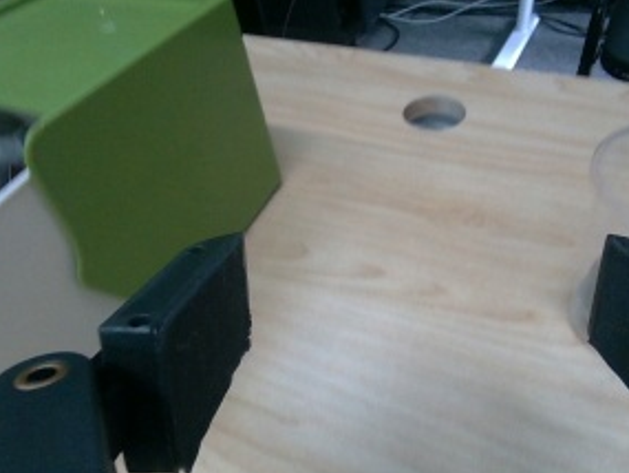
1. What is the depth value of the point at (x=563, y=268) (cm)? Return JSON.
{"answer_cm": 25}
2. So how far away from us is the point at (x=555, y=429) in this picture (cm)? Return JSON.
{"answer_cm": 19}
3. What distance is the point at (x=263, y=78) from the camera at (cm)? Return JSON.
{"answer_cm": 46}
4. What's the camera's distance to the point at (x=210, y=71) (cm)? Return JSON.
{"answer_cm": 25}
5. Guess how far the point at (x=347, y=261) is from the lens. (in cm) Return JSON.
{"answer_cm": 28}
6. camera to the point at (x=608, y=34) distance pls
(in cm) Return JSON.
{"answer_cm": 75}
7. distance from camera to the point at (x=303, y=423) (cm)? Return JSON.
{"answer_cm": 22}
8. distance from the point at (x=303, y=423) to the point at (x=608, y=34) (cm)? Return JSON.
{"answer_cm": 84}
